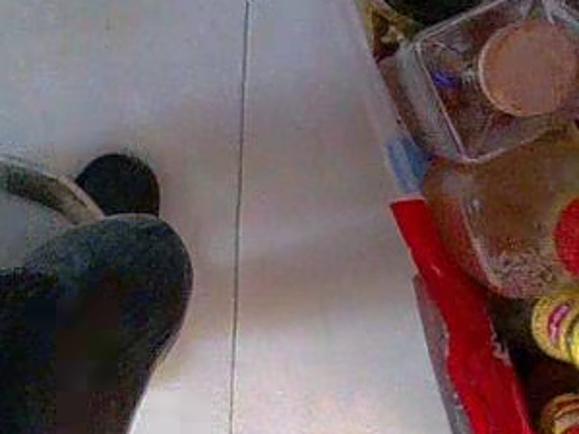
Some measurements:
**Distance, point 16,287 to point 68,55 (metres)? Round it.**
About 0.58 meters.

**please estimate depth for point 18,43
Give it in metres. Round it.**
I'd estimate 0.62 meters.

**Calculate the distance from point 10,415 to point 291,411. Give it in metres. Round it.**
Best guess: 0.63 meters.

